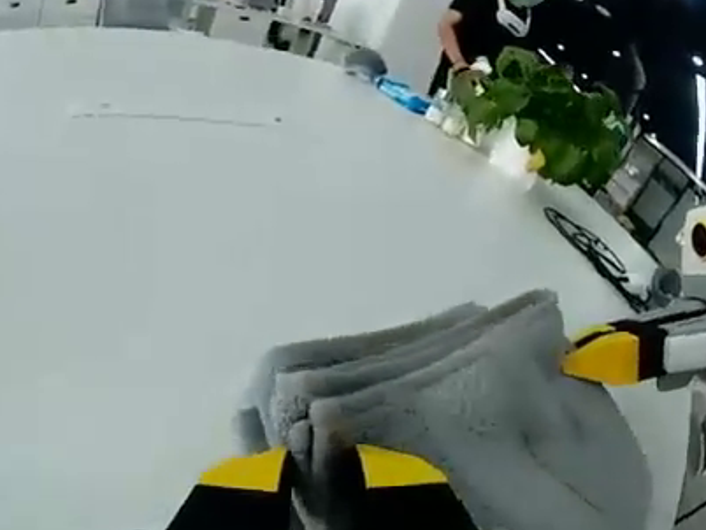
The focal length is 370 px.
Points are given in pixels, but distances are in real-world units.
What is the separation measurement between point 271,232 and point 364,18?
3.565 m

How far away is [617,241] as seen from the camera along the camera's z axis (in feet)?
3.002

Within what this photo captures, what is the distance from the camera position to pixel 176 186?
236mm

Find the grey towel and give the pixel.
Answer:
(489, 416)

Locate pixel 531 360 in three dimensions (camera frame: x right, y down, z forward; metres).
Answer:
(0.098, 0.051, 0.182)

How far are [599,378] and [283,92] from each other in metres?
0.550

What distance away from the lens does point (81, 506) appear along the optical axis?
0.080 metres

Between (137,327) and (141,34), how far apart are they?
32.19 inches

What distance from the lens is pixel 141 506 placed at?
9.1 cm

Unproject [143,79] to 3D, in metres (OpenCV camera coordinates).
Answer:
(-0.270, -0.247, 0.386)

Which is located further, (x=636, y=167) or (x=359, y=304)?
(x=636, y=167)

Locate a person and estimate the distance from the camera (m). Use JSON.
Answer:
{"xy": [489, 21], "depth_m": 1.301}

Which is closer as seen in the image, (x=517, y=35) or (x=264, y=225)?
(x=264, y=225)

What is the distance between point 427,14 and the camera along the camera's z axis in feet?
9.137

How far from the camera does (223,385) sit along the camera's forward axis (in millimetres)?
144

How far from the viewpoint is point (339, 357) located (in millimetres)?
159

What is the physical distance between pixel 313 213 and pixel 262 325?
0.124 metres

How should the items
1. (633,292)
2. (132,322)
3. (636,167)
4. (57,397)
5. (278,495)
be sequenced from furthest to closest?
(636,167)
(633,292)
(132,322)
(57,397)
(278,495)

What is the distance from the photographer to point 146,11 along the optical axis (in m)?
1.588

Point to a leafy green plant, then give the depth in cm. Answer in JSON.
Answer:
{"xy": [550, 109], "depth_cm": 58.8}
